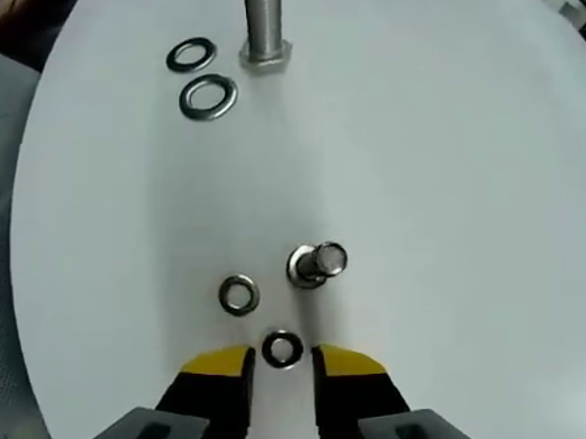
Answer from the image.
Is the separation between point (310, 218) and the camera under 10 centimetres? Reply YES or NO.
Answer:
NO.
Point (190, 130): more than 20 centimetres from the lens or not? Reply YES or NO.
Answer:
NO.
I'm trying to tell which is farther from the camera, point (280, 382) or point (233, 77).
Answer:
Point (233, 77).
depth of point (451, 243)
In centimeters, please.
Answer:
13.9 centimetres.
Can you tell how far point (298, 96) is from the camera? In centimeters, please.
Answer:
15.3 centimetres.
